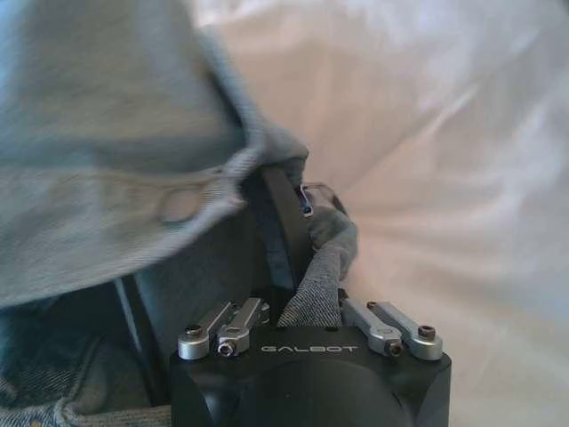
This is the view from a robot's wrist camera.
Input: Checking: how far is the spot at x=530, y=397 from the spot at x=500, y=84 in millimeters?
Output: 439 millimetres
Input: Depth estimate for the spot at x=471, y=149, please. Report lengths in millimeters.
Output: 400 millimetres
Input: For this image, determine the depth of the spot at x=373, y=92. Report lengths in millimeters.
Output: 372 millimetres
